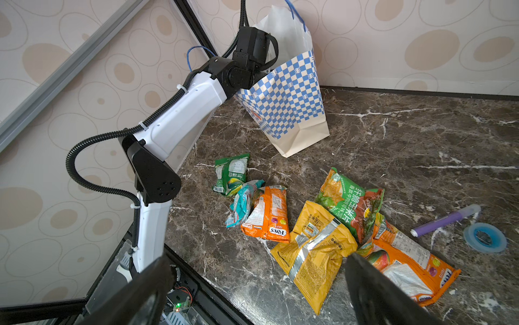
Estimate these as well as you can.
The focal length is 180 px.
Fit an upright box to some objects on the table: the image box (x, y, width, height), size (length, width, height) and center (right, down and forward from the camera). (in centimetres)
green snack bag: [315, 167, 69, 76]; [12.7, 11.9, 4.7]; [21.7, 9.5, 45.5] cm
orange snack bag: [241, 185, 49, 58]; [13.5, 11.7, 7.3]; [2.1, 12.8, 50.6] cm
blue snack bag: [225, 180, 40, 48]; [14.7, 6.6, 10.3]; [-3.1, 11.3, 51.9] cm

